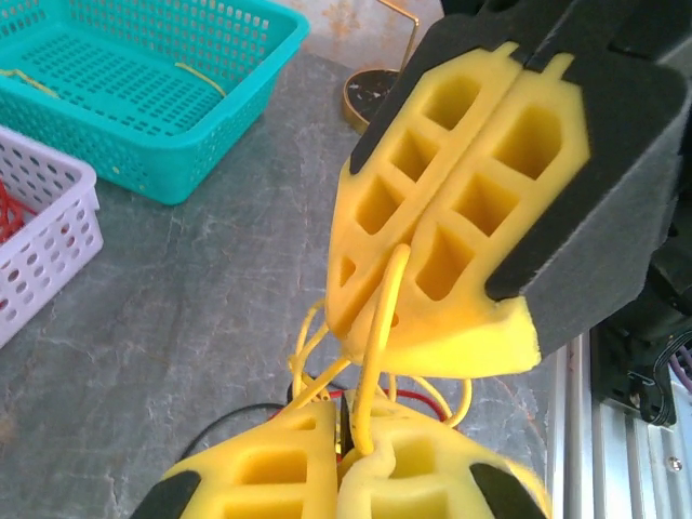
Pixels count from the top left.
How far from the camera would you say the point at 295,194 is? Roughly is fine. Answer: 44 cm
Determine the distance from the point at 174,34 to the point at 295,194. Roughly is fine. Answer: 25 cm
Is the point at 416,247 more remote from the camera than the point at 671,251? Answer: no
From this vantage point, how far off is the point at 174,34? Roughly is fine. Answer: 49 cm
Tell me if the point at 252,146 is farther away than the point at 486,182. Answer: yes
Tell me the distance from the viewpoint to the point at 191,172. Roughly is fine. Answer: 37 cm
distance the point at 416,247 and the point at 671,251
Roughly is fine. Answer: 34 cm
